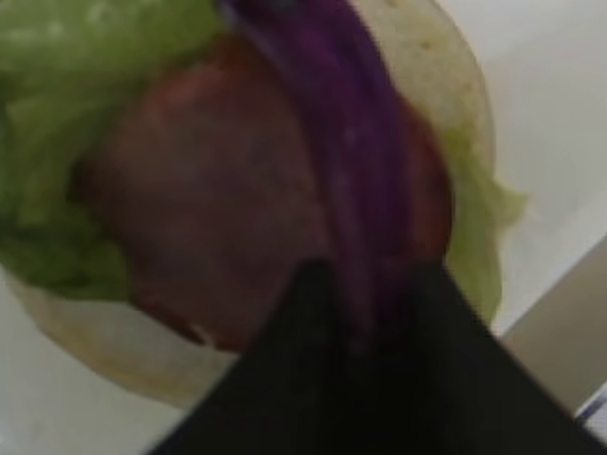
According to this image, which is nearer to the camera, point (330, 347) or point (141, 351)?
point (330, 347)

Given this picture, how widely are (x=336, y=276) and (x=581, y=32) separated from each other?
0.093m

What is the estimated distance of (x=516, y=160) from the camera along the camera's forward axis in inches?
7.31

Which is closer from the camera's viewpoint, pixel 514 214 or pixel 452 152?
pixel 452 152

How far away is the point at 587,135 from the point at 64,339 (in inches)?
4.31

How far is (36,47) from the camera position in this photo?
0.127 meters

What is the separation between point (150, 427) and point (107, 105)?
82 mm

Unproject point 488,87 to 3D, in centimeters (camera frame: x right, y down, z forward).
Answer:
(3.7, -2.8, 17.9)

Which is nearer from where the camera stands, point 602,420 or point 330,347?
point 330,347

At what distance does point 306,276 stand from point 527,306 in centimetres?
10.0

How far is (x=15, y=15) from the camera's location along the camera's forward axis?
0.416ft

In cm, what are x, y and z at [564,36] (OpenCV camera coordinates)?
(5.2, -3.8, 17.7)

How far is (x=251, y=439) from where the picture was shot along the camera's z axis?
0.079 m

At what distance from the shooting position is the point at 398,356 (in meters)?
0.108

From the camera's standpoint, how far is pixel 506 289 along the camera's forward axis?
7.78 inches

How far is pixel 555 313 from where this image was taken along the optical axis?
19.6cm

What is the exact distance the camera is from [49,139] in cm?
13.5

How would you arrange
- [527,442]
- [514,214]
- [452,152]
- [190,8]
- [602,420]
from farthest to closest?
[602,420], [514,214], [452,152], [190,8], [527,442]

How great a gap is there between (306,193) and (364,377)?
4.8 centimetres

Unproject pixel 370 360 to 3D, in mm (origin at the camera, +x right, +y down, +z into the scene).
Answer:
(8, 15, 109)

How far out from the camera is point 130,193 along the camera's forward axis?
14.7cm

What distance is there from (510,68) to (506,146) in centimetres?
1.6

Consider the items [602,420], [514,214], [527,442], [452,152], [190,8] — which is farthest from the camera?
[602,420]
